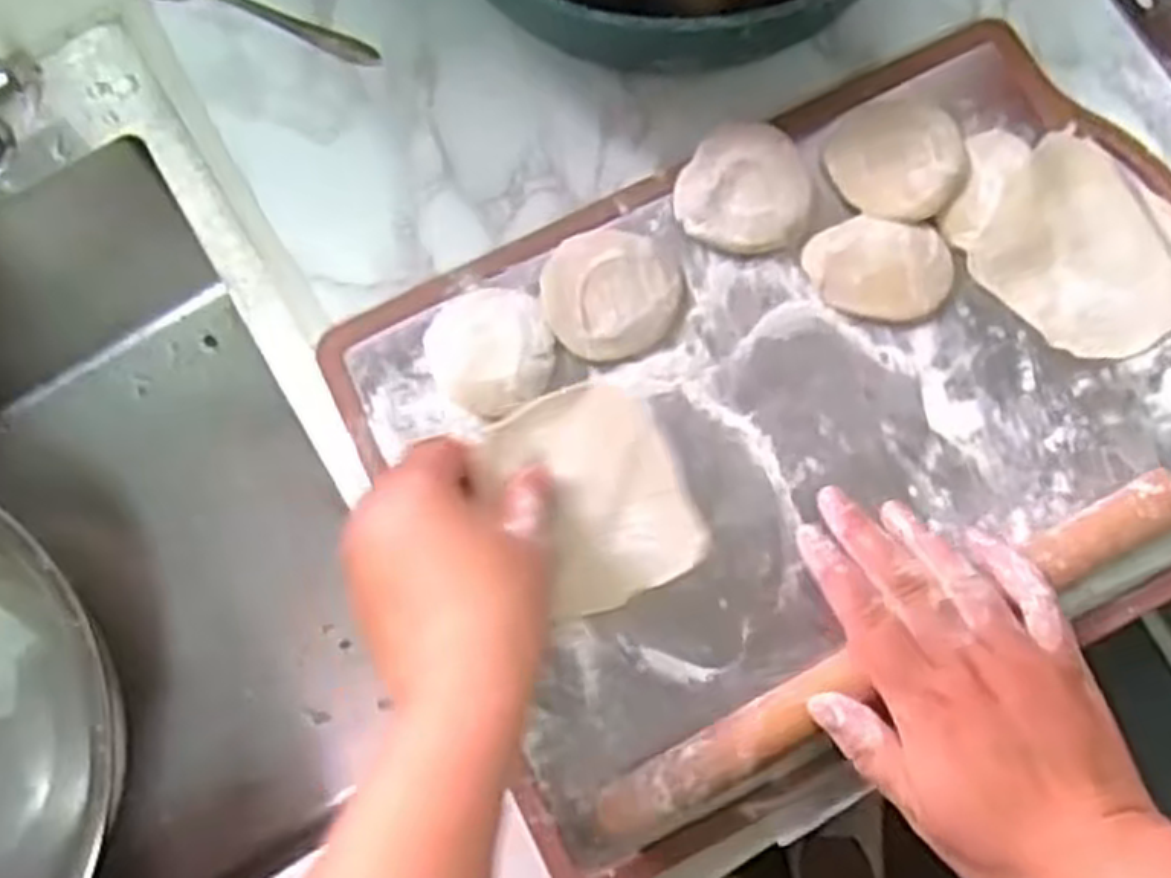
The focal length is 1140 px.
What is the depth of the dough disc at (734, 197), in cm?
54.7
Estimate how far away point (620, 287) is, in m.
0.533
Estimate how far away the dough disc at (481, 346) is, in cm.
53.4
